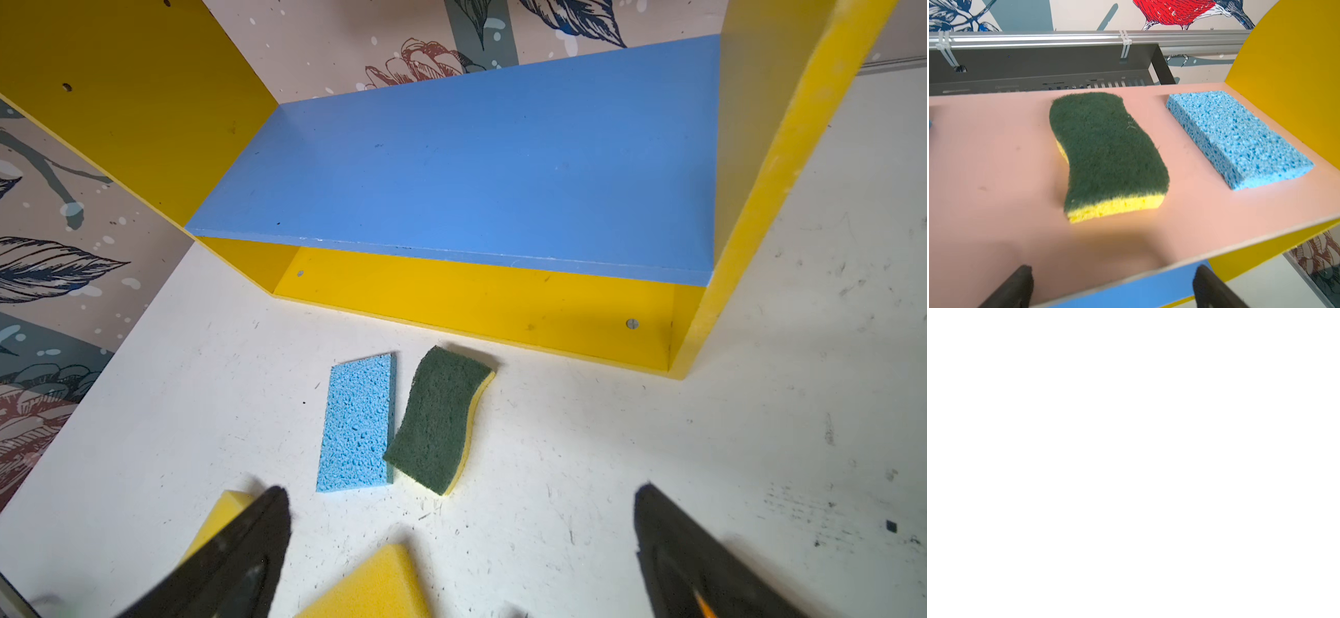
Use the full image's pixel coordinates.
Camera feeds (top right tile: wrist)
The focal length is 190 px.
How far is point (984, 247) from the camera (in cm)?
10.8
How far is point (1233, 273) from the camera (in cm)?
31.8
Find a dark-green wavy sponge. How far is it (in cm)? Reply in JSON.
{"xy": [1105, 146], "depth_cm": 13.2}
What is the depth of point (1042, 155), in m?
0.157
